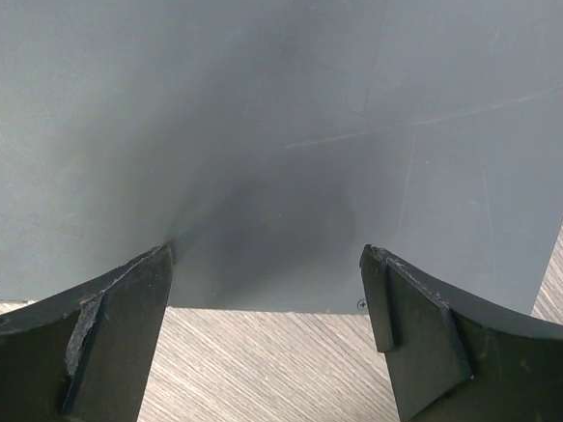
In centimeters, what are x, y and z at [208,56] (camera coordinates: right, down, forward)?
(-2.7, -5.6, 13.7)

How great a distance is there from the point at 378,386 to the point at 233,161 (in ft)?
0.622

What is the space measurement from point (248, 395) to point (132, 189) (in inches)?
6.08

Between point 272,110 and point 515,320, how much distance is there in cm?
10.6

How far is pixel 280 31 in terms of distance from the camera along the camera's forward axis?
14.0cm

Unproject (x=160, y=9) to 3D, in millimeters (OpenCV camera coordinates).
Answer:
(-42, -70, 130)

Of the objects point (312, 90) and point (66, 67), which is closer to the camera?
point (66, 67)

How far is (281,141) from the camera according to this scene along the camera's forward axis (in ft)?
0.494

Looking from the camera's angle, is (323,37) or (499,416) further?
(323,37)

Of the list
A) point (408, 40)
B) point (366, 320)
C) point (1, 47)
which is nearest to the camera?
point (1, 47)

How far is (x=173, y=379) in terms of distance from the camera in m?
0.216

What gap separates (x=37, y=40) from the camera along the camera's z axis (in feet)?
0.404

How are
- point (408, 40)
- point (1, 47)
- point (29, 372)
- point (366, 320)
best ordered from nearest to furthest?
1. point (29, 372)
2. point (1, 47)
3. point (408, 40)
4. point (366, 320)

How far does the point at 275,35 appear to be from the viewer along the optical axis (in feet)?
0.458

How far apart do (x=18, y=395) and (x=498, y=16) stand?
7.84 inches

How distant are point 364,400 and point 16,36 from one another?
266mm

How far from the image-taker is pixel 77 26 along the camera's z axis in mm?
125

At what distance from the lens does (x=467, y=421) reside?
0.251 feet

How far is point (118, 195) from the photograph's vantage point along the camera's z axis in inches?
5.55

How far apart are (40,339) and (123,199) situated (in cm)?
8.1

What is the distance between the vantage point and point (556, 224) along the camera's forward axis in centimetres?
19.1

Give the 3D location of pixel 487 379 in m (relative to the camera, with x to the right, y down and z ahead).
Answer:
(0.037, 0.030, 0.068)

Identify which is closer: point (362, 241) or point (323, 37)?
point (323, 37)
